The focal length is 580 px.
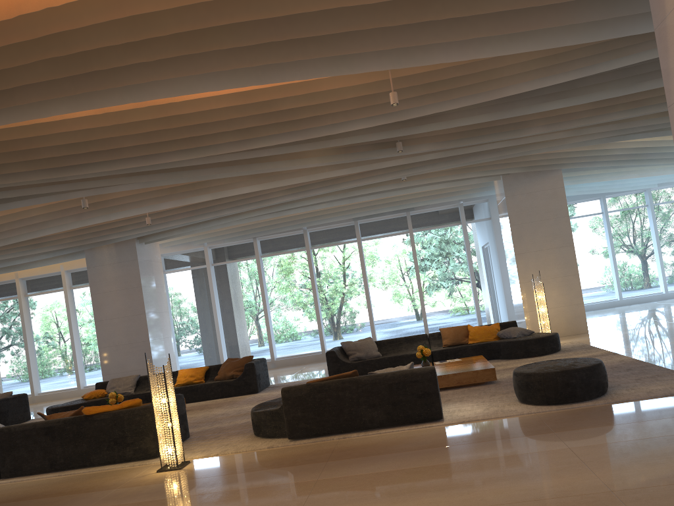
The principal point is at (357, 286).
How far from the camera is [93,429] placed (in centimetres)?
646

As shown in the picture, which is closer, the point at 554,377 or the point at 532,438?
the point at 532,438

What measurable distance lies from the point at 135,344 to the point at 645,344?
1049cm

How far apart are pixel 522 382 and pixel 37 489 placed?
5.10m

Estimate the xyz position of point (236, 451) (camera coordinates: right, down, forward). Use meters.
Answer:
(-1.27, 1.74, 6.15)

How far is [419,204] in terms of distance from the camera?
1446cm

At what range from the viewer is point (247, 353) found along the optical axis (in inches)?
622

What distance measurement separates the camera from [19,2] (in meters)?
4.44

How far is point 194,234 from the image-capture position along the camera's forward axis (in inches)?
602

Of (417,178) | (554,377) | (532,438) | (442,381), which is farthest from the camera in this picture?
(417,178)

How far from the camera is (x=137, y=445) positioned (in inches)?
252

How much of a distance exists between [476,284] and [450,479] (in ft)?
37.2

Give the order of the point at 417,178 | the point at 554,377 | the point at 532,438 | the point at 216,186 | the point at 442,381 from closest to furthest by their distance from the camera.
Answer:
the point at 532,438 < the point at 554,377 < the point at 442,381 < the point at 216,186 < the point at 417,178

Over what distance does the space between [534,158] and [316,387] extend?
7.79 metres

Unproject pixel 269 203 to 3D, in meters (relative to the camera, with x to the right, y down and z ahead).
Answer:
(-1.68, -1.60, 11.21)

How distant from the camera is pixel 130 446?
252 inches

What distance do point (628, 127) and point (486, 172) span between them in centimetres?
292

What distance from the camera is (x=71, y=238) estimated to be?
40.7 ft

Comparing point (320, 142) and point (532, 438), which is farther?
point (320, 142)

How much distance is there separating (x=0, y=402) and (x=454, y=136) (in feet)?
32.1

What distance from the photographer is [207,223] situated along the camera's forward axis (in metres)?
12.7

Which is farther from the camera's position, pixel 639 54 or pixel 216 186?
pixel 216 186

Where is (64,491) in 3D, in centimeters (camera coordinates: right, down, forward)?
(-283, 198, 565)
